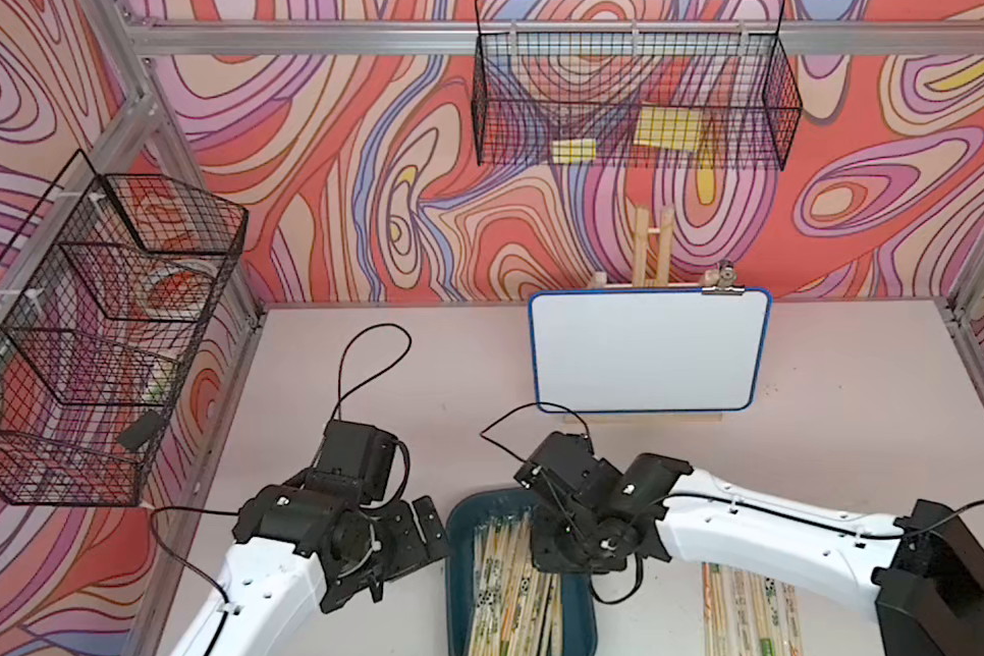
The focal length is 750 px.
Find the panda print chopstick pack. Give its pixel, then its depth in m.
(779, 621), 0.893 m
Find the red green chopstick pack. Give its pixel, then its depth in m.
(718, 589), 0.916 m
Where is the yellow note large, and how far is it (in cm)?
(657, 126), 91.1 cm
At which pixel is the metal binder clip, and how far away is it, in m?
(722, 280), 0.886 m
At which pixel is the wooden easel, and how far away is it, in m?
(655, 276), 0.915 m
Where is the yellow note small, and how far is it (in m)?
(583, 151), 0.843 m
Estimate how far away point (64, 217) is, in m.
0.782
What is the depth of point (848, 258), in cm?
120.0
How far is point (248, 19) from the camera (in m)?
0.905
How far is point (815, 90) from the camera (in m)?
0.991
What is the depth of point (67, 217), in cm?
78.2
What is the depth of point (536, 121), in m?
1.026
